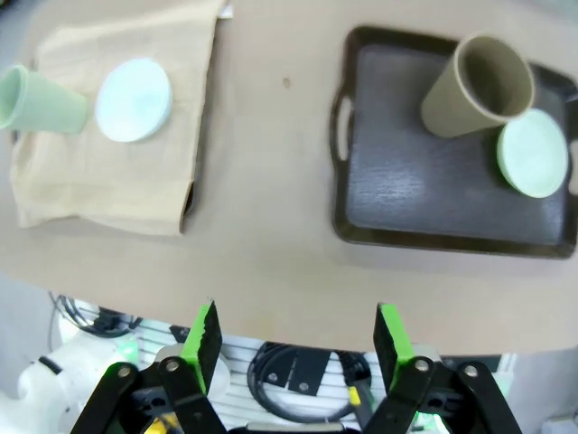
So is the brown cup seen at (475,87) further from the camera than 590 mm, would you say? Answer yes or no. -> No
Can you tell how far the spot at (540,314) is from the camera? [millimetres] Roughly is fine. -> That's 400 mm.
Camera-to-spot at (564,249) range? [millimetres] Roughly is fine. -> Close to 378 mm.
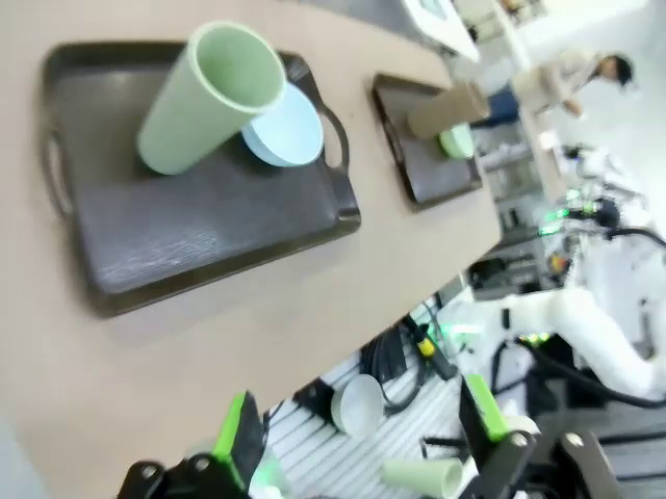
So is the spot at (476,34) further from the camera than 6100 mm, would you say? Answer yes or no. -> No
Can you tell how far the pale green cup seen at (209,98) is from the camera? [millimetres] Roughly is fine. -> That's 246 mm.
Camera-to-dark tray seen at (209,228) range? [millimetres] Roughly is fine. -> Close to 396 mm.
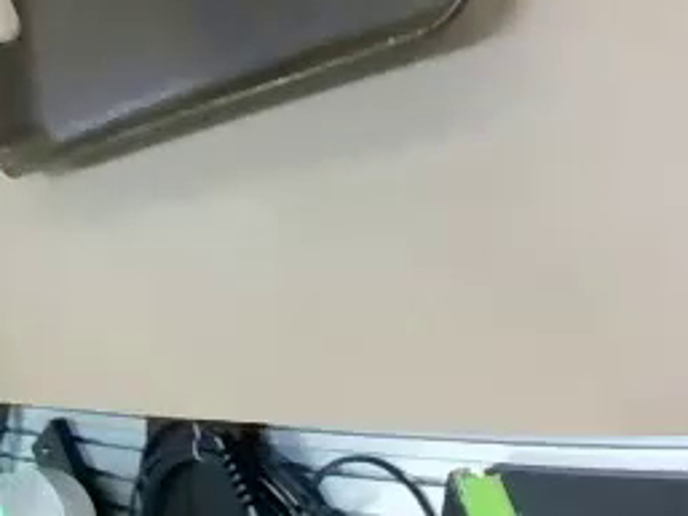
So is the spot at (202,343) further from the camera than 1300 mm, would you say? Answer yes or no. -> No
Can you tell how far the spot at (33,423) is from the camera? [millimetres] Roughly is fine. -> That's 949 mm.
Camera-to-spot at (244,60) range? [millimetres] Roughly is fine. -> Close to 487 mm.
